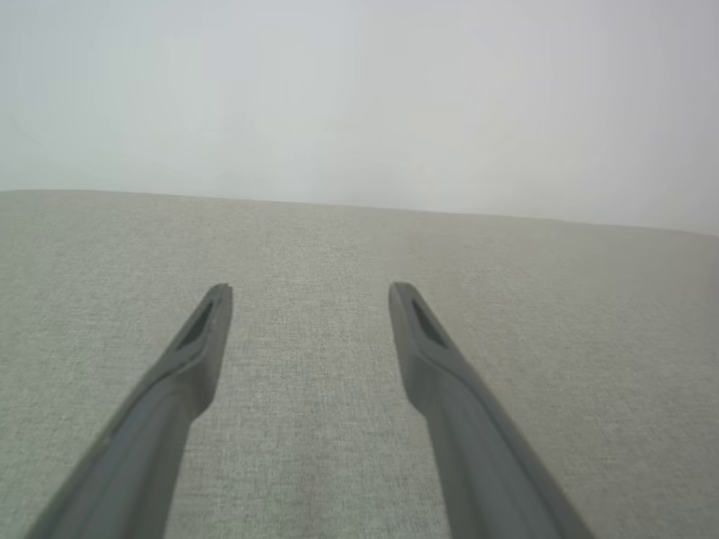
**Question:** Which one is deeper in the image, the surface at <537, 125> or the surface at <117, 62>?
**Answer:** the surface at <537, 125>

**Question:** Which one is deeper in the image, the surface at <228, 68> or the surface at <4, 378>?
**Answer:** the surface at <228, 68>

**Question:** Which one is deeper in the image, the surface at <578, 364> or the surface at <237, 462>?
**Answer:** the surface at <578, 364>

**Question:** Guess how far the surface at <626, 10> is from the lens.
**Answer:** 575 millimeters

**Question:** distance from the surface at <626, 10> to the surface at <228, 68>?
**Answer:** 554 millimeters

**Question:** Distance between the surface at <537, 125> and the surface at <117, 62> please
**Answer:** 612 millimeters

